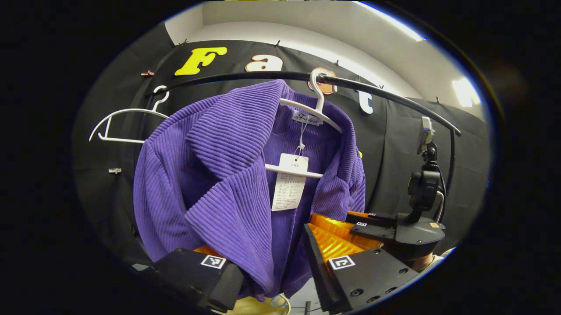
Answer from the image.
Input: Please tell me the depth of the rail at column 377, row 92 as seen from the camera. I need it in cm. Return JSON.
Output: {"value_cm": 15.8}
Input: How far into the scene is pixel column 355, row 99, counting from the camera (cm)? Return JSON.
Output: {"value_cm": 78.0}
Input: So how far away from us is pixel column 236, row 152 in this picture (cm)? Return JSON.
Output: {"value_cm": 9.9}
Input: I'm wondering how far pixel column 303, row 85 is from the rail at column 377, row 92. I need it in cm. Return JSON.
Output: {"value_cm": 70.1}
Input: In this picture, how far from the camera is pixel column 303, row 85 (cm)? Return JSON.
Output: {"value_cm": 74.2}
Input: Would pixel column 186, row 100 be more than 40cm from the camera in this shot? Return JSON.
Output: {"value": true}
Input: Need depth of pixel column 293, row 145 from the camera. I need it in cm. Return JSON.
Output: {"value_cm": 18.3}
